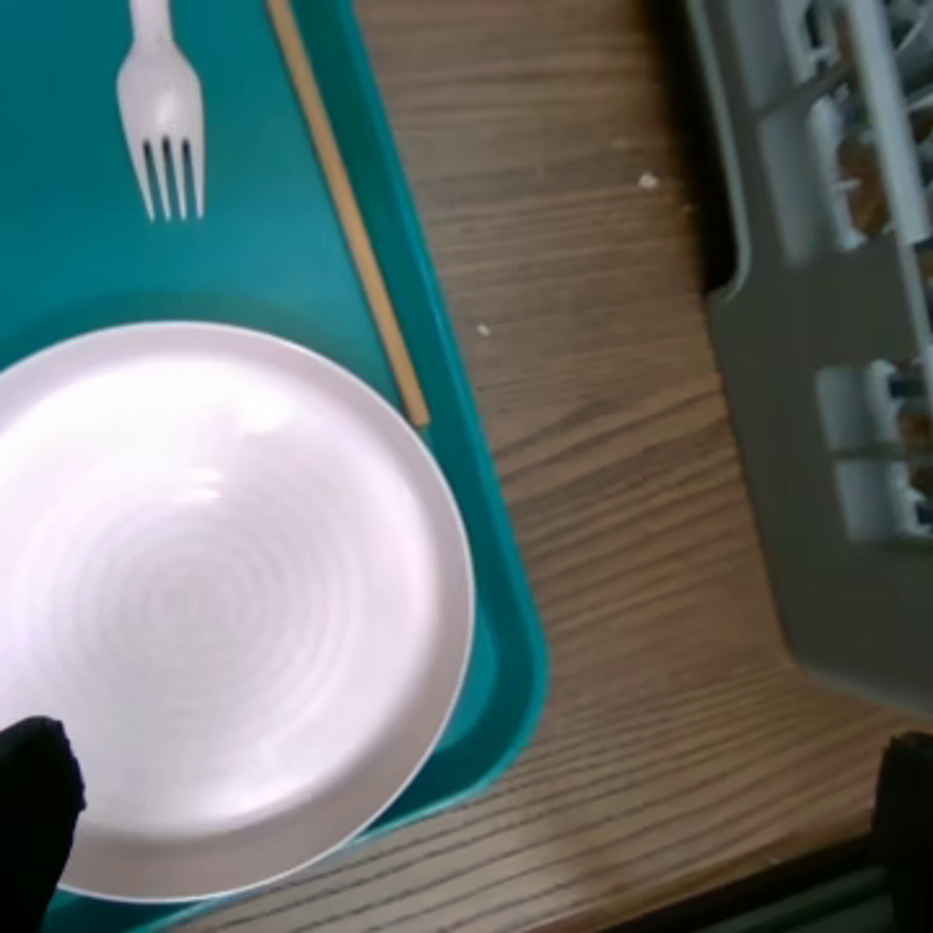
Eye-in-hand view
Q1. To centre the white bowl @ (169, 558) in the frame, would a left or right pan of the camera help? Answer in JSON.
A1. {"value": "left"}

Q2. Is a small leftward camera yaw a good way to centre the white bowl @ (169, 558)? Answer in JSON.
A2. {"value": "yes"}

